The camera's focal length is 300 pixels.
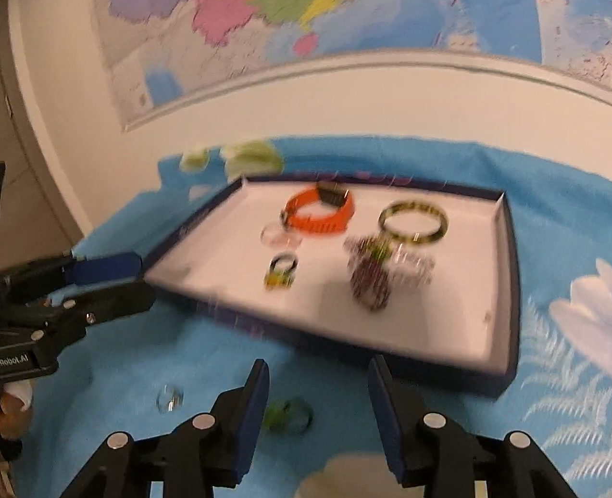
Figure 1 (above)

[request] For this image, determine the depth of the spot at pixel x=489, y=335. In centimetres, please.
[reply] ~15.1 cm
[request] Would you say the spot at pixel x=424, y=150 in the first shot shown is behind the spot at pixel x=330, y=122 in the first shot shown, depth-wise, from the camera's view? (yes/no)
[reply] no
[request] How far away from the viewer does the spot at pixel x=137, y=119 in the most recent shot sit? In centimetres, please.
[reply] ~54.3 cm
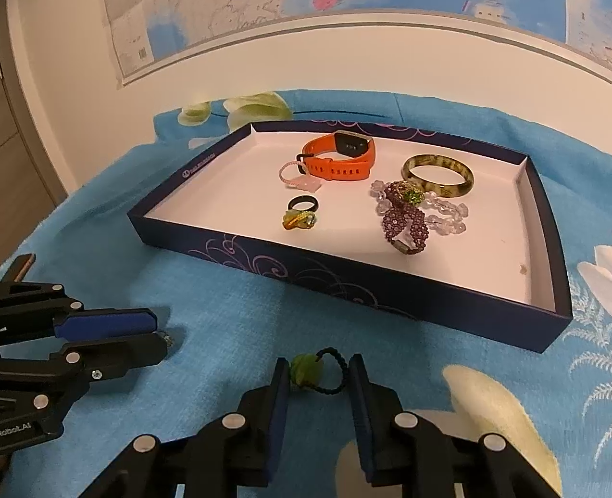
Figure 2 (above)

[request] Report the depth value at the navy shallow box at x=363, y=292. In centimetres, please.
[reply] ~14.1 cm
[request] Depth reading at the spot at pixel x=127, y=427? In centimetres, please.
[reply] ~11.1 cm
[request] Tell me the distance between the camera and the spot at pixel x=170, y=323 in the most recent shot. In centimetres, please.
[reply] ~15.9 cm
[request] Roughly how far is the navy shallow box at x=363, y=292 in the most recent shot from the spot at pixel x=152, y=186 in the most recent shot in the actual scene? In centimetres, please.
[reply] ~28.4 cm
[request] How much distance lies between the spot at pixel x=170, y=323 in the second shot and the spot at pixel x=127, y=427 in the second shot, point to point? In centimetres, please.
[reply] ~6.8 cm
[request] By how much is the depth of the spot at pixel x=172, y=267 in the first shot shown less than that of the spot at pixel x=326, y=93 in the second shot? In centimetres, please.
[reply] 8.0 cm
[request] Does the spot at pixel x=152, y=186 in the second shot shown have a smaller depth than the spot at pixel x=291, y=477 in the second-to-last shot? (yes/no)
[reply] no
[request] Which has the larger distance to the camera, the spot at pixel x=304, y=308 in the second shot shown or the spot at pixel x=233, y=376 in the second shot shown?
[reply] the spot at pixel x=304, y=308 in the second shot shown
